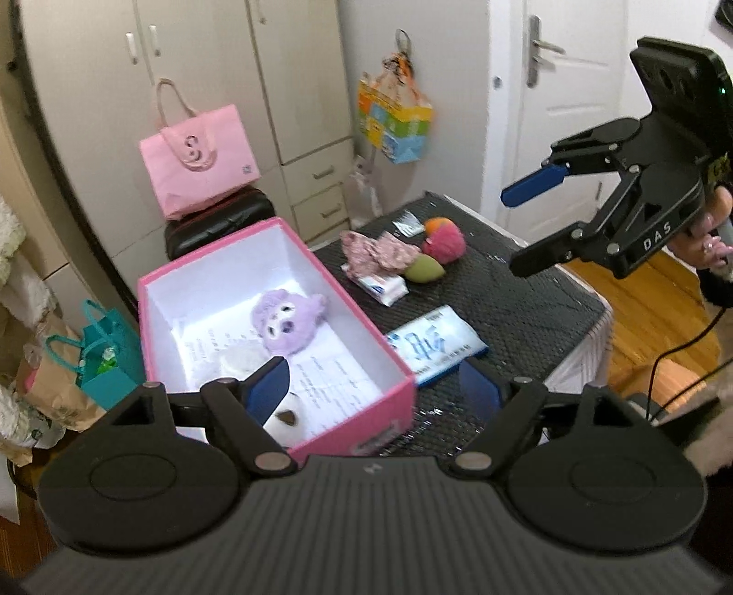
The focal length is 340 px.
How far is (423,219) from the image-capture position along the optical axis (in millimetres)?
581

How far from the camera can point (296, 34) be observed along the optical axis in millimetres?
925

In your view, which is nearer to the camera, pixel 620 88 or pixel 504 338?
pixel 504 338

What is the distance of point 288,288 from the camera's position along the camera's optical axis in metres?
0.484

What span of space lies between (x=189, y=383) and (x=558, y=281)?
0.527 meters

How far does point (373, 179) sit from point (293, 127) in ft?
1.305

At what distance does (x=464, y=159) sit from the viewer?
94.1 cm

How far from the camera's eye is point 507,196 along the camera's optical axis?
247mm

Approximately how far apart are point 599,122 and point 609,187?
43.1cm

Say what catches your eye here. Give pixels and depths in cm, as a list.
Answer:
- white door (564, 105): 90.6 cm
- flat blue-white packet (435, 348): 38.1 cm
- green soft egg (424, 268): 45.8 cm
- pink-orange ball (445, 236): 47.2 cm
- pink box (362, 430): 25.0 cm
- purple plush (287, 318): 38.4 cm

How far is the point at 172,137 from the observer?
2.643 ft

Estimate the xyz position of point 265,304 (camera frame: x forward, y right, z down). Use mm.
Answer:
(413, -131, 25)

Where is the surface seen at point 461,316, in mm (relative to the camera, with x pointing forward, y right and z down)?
(432, 117, 42)

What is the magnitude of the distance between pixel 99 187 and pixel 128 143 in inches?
6.25

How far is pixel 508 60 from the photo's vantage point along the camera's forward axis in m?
0.705

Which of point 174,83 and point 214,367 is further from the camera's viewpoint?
point 174,83

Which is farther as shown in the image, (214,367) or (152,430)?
(214,367)

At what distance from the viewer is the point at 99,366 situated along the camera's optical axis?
84.0cm
